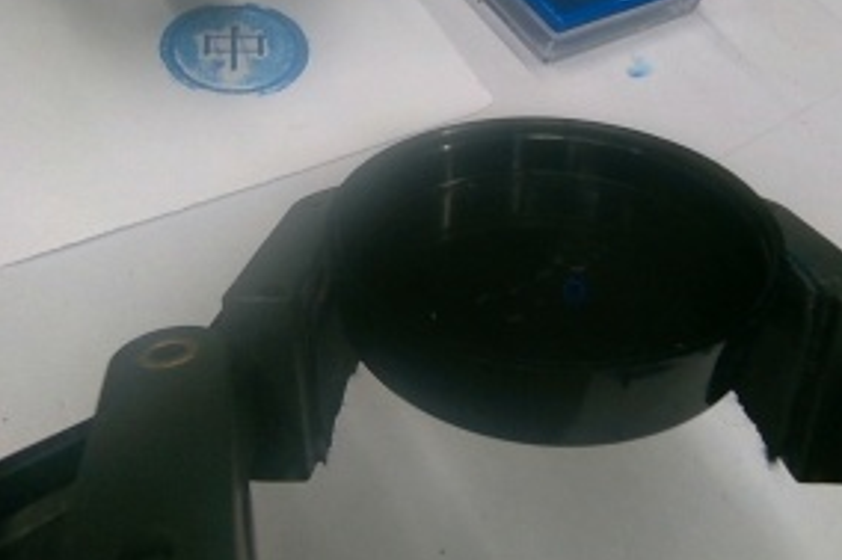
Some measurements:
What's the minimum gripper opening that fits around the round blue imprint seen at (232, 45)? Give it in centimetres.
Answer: approximately 4.4 centimetres
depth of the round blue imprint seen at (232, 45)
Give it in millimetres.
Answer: approximately 206 millimetres
